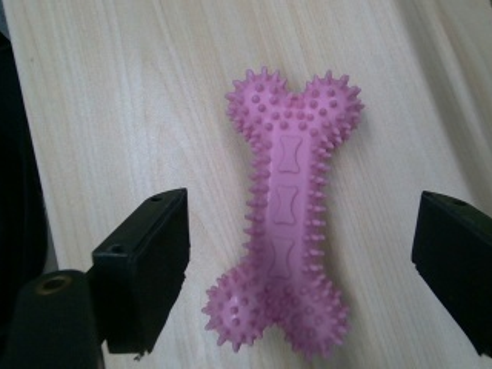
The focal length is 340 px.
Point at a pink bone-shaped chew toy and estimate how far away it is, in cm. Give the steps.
Location: (277, 289)
Endpoints: (275, 322), (291, 92)
Span in pixels = √((291 - 275)² + (322 - 92)²) = 231 px
Real span ≈ 9.4 cm
Distance from the camera = focal length · real span / span in pixels = 340 · 9.4 / 231 = 13.8 cm
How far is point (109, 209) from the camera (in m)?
0.167
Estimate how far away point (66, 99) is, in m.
0.176
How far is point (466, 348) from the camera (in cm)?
14.9
